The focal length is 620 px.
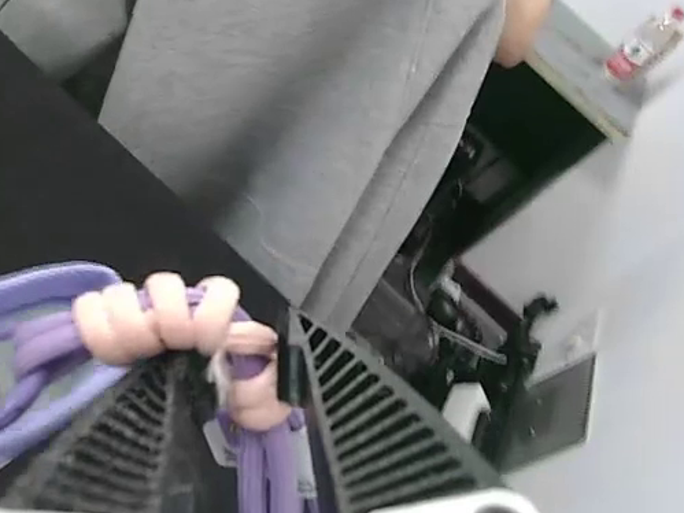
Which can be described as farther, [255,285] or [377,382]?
[255,285]

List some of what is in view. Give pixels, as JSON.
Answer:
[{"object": "pink-wrapped purple cord", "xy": [155, 317]}]

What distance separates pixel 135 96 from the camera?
1.735 ft

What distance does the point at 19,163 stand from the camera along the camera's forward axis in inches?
16.34

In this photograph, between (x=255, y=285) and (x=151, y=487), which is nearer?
(x=151, y=487)

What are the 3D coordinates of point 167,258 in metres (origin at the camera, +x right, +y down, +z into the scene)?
(-0.126, 0.002, 0.444)

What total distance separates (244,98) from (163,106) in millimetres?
72

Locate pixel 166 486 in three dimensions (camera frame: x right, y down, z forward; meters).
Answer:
(-0.025, 0.032, 0.088)

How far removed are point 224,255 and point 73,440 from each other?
39.1cm

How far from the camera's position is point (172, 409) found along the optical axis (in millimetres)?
101

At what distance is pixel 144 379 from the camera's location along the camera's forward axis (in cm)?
10.6

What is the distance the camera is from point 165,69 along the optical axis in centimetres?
51.3

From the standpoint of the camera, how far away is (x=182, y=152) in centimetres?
55.8

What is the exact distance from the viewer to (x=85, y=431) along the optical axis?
0.302 ft

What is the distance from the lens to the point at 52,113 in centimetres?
45.5

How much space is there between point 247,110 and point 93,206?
0.167m
